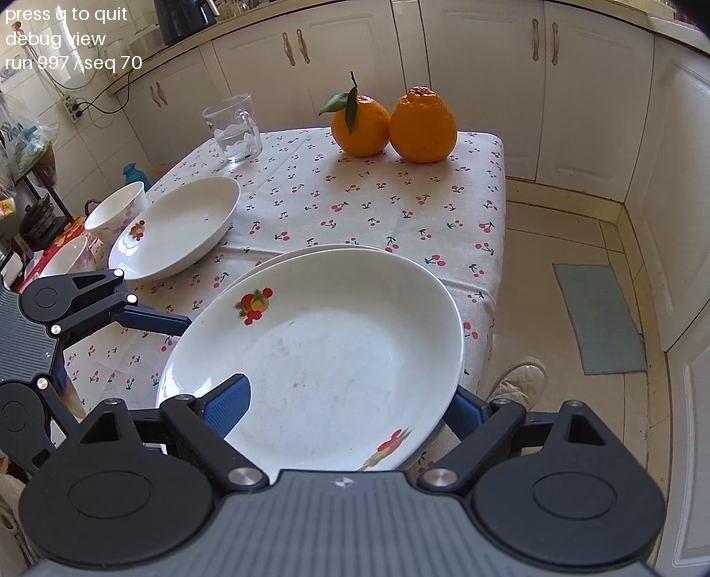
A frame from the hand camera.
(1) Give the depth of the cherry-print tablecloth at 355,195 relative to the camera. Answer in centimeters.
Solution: 34.2
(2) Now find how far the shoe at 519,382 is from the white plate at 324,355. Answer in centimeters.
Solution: 52.0
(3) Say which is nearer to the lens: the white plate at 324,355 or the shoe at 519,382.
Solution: white plate
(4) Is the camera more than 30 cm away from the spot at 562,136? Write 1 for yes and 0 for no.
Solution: 1
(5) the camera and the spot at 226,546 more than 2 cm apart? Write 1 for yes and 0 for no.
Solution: 1
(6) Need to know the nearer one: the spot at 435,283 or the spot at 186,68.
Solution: spot at 435,283
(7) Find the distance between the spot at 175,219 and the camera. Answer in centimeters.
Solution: 39.1
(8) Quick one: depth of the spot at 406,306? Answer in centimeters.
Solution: 17.9
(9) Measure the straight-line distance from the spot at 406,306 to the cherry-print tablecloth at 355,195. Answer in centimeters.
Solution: 20.2
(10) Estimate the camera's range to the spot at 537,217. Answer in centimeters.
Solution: 101.5
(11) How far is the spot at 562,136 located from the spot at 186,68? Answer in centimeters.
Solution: 153.6
